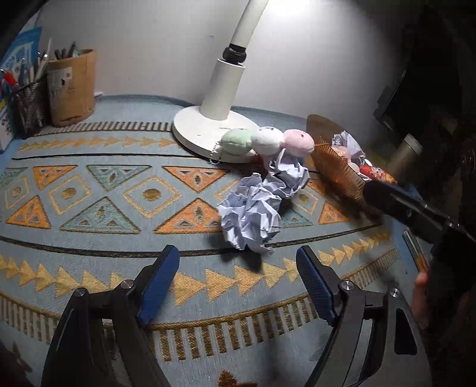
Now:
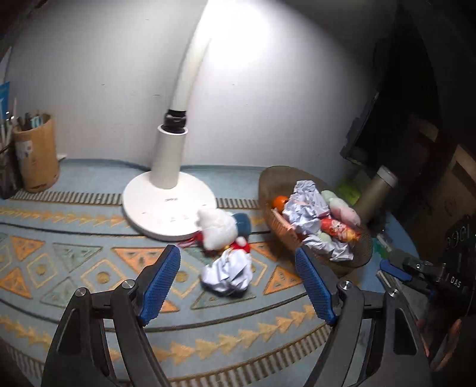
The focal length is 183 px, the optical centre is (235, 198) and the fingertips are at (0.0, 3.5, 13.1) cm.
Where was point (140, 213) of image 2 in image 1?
[195, 135]
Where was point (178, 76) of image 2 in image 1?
[243, 15]
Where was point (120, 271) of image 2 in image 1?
[172, 188]
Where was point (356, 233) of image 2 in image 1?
[394, 178]
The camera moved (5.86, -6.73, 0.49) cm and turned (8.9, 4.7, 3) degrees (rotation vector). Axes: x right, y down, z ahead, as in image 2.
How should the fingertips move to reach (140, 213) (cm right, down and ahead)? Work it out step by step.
Same point in image 1: (195, 135)
Lens distortion: too large to triangulate
Estimated depth ≈ 23.9 cm
Right of the camera ≈ -13.9 cm
Down from the camera ≈ 2.1 cm
From the fingertips = (right, down, depth) - fingertips = (-13.9, 2.1, 23.9) - (0.0, 3.5, 13.1) = (-13.9, -1.4, 10.8) cm
Between the fingers? no
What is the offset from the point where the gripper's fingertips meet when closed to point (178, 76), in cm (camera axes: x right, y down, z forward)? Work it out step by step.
Same point in image 1: (243, 15)
Lens distortion: too large to triangulate
Estimated depth ≈ 19.6 cm
Right of the camera ≈ -7.6 cm
Down from the camera ≈ -16.3 cm
From the fingertips = (right, down, depth) - fingertips = (-7.6, -16.3, 19.6) - (0.0, 3.5, 13.1) = (-7.6, -19.8, 6.5) cm
Between the fingers? no
